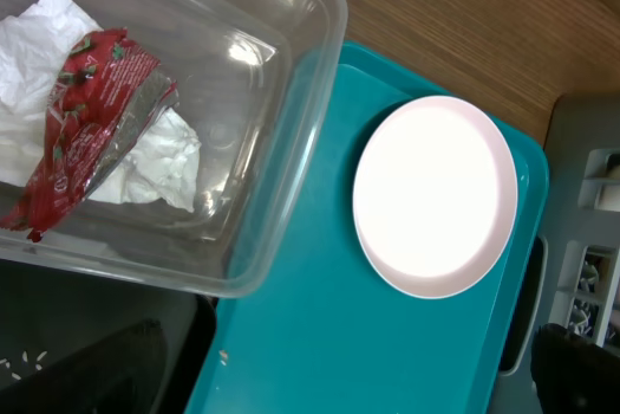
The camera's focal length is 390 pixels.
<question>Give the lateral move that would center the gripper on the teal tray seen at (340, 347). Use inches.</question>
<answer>0.4 inches to the left</answer>
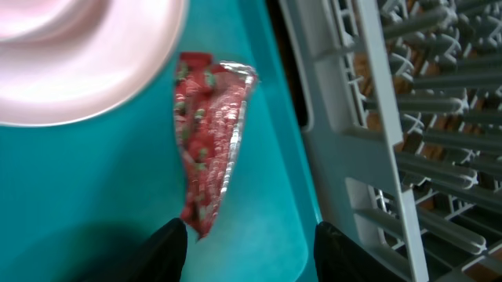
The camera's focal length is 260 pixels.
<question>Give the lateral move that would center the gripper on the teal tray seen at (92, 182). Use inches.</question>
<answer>4.7 inches to the left</answer>
